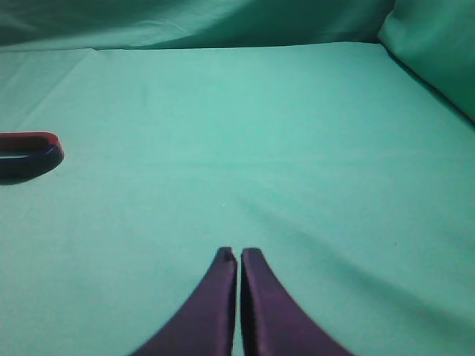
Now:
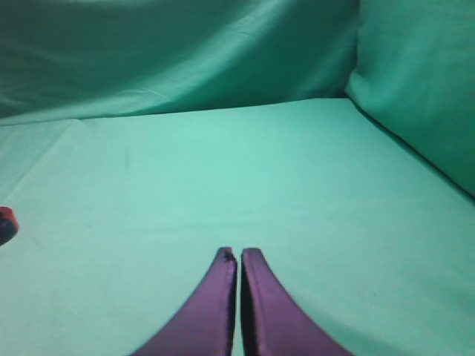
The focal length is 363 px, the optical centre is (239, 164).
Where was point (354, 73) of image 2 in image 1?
[390, 15]
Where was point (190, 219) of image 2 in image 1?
[209, 156]
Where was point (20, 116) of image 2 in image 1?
[34, 42]
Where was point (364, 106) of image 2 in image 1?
[397, 52]
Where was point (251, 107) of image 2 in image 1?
[275, 48]
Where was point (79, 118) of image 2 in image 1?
[95, 48]
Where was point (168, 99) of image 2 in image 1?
[188, 33]
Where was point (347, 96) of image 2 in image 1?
[380, 41]
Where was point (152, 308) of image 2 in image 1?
[171, 238]
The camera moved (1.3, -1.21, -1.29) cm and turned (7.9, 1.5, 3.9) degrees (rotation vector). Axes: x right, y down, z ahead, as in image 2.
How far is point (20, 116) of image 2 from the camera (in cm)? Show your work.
In image 1: (34, 42)
Lens distortion: small
Corrected for the turn = (34, 42) rotated by (-7.9, -1.5, -3.9) degrees = (22, 108)
Shift in y = 108 - 116 = -8 px, too small to triangulate
Estimated depth ~ 74.0 cm
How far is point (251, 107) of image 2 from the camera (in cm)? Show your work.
In image 1: (275, 48)
Lens distortion: small
Corrected for the turn = (275, 48) rotated by (-7.9, -1.5, -3.9) degrees = (258, 100)
Shift in x = 258 - 251 = 7 px, too small to triangulate
Estimated depth ~ 69.4 cm
